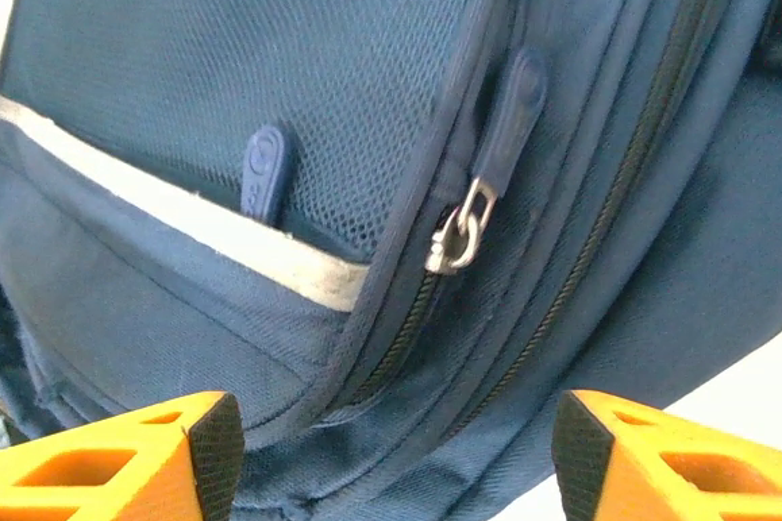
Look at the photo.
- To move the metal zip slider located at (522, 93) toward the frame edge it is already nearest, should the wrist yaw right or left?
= left
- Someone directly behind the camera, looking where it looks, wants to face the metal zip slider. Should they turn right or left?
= right
